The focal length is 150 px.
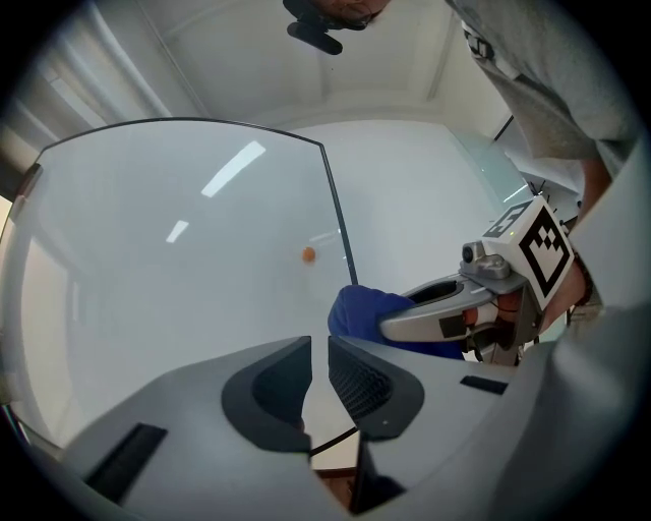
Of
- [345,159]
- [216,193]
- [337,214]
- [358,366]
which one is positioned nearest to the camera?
[358,366]

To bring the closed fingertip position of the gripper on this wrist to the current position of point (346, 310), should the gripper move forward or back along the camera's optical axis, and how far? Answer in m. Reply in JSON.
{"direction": "forward", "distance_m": 0.031}

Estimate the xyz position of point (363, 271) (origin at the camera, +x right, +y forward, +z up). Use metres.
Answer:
(0.191, 0.742, -0.049)

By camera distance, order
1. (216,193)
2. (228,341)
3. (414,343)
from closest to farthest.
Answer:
(414,343) → (228,341) → (216,193)

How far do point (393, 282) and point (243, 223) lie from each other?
0.684 meters

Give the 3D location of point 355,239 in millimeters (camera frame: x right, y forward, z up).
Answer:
(159, 786, 114)

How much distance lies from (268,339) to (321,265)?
0.620 ft

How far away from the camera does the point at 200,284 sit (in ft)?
0.719

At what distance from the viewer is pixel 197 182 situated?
0.844ft

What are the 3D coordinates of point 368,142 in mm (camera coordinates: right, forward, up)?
(329, 963, 893)

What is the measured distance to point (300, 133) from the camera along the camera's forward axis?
41.36 inches

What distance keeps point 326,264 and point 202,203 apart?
0.299m

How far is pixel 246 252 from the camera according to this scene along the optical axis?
275 millimetres

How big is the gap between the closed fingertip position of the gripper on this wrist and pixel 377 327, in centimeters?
4.7

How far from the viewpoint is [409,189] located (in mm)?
837

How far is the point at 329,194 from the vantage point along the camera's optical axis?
0.433 meters

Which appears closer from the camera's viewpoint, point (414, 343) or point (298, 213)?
point (414, 343)

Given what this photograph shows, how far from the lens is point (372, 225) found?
79.7 centimetres

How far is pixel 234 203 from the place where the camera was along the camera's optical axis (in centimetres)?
28.9

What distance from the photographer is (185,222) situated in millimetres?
229

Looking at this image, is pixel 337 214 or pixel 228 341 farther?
pixel 337 214

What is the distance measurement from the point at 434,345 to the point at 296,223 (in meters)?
0.333

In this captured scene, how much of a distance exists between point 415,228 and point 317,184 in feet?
2.067

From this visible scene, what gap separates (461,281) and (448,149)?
61.10 inches

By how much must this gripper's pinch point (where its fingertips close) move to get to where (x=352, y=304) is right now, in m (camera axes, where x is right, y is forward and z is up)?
(0.018, 0.033, 0.012)

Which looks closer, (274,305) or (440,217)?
(274,305)

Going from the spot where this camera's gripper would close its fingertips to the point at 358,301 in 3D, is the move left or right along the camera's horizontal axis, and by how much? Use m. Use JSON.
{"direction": "right", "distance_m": 0.024}
